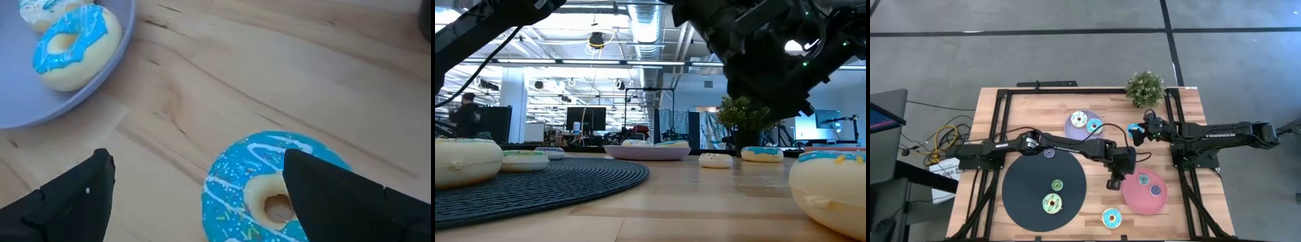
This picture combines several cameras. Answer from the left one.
1. Move the end effector until it points at the large blue-iced donut seen at (252, 219) — how far in each direction, sideways and vertical, in meters? Leave out the unit. Use signs: + is right and down.
[+0.030, +0.050]
2. how far forward along the approach axis is the large blue-iced donut seen at (252, 219) relative to the finger tips
I need it in meters. Leave out the unit.
0.029
